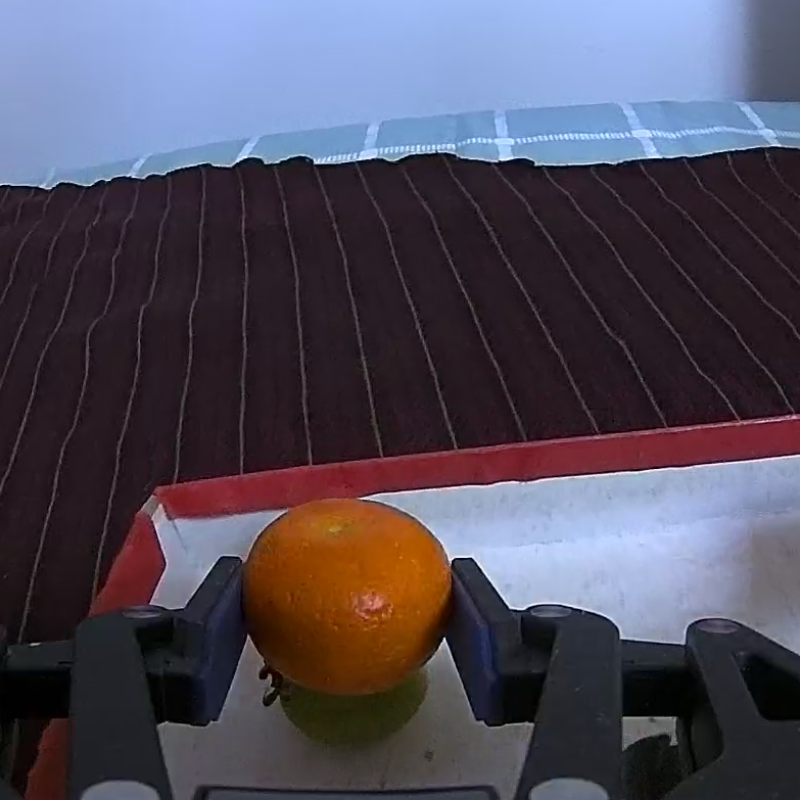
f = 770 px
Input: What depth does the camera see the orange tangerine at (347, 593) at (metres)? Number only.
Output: 0.128
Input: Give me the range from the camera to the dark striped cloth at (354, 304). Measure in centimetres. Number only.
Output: 33.3
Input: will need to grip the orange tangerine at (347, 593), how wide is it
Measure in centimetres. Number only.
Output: 3.7
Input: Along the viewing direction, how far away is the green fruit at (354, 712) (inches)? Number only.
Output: 7.2
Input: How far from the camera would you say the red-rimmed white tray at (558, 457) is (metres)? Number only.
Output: 0.198
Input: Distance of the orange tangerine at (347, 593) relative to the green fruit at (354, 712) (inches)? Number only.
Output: 2.8
